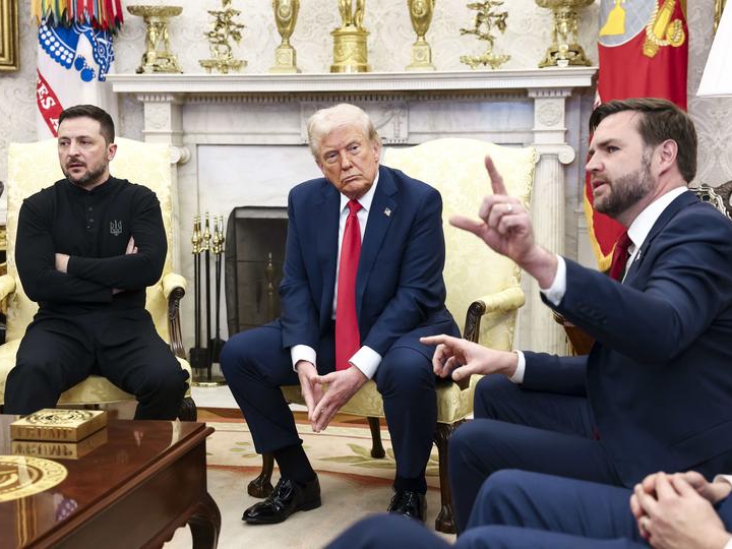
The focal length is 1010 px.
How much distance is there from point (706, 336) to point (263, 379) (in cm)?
163

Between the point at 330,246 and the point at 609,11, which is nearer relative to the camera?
the point at 330,246

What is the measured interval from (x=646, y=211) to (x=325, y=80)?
3138mm

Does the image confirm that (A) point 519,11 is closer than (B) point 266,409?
No

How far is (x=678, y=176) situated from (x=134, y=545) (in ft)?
4.51

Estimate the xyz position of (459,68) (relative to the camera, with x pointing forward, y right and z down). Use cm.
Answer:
(511, 47, -104)

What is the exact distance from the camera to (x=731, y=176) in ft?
15.7

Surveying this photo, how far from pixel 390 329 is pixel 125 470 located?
114 cm

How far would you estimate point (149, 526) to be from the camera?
2185mm

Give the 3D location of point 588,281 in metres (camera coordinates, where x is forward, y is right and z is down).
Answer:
(1.71, 0.37, 0.01)

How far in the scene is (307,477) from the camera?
3.25 meters

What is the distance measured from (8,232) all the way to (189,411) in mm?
1059

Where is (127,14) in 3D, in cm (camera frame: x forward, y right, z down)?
(541, -128, -140)

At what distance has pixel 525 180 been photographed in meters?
3.59

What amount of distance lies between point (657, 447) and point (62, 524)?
112 centimetres

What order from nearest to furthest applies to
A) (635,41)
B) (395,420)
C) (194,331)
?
(395,420), (635,41), (194,331)

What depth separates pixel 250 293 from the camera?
557cm

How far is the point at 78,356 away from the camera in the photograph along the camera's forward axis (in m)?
3.23

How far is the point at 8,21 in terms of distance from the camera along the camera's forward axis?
17.8 ft

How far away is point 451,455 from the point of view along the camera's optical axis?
2.26m

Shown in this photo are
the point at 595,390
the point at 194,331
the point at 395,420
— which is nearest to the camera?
the point at 595,390

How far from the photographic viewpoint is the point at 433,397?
2966 millimetres

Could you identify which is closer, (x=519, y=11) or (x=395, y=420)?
(x=395, y=420)
